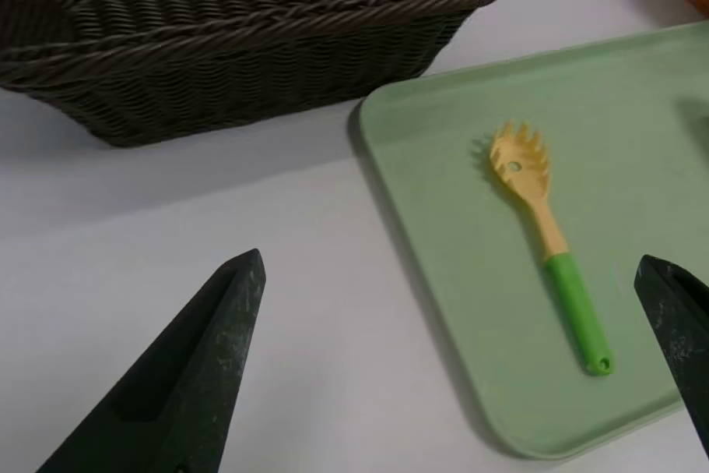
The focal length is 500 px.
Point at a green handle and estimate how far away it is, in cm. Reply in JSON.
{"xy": [560, 263], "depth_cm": 30.3}
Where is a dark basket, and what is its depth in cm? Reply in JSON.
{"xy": [159, 68], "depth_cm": 25.0}
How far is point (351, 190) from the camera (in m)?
0.328
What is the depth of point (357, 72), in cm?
32.6
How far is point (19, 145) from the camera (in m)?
0.316
